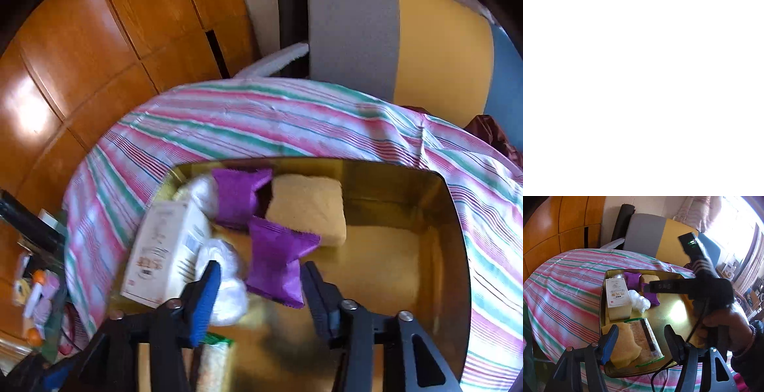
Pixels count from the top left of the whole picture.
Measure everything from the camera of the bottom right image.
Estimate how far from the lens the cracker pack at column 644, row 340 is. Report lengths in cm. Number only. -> 17.2
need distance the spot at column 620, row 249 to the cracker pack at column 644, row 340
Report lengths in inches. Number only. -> 40.2
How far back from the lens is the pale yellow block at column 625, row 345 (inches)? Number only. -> 5.3
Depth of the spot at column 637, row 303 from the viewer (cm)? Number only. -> 22.3
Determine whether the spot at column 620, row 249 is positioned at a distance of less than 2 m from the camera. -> yes
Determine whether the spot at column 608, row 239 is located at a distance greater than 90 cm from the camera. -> yes
